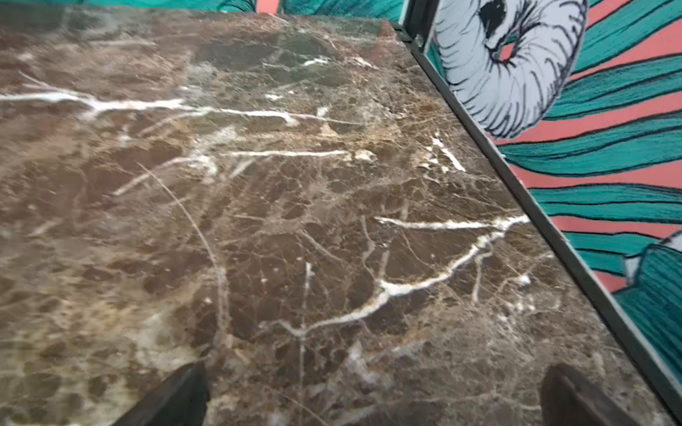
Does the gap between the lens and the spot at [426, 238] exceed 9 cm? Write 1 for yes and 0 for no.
1
